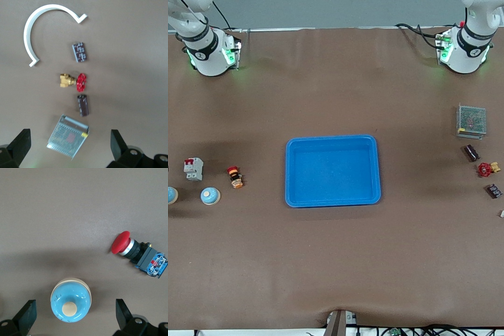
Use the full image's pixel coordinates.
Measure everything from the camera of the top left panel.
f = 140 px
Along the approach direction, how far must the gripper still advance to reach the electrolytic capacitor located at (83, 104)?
23.5 centimetres forward.
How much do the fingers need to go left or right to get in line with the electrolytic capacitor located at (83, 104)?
It's 2.3 centimetres to the right.
